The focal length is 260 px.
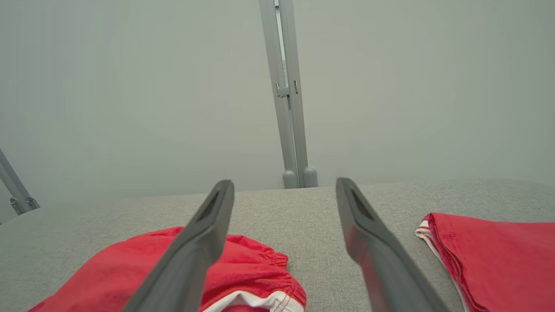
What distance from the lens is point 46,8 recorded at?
62.7 centimetres

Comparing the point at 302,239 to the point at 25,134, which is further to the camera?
the point at 25,134

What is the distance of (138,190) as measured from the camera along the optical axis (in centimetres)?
80.6

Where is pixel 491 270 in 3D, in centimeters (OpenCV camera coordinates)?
(19.1, 10.2, 22.1)

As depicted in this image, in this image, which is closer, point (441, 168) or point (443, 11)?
point (443, 11)

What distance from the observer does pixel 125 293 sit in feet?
0.642

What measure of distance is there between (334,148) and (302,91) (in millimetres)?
175

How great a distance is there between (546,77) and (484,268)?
0.639 metres

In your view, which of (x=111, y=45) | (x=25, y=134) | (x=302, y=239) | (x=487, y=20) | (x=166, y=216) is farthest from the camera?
(x=25, y=134)

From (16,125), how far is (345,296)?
1.031 m

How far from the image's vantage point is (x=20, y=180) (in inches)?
32.91

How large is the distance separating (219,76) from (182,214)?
0.389 m

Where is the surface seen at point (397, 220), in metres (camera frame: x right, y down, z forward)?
(0.155, 0.084, 0.330)

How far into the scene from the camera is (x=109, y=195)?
82.3cm

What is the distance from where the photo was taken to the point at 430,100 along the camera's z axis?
63.6 centimetres

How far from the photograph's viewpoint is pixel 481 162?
671 mm

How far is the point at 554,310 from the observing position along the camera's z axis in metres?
0.182

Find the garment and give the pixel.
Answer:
(112, 293)
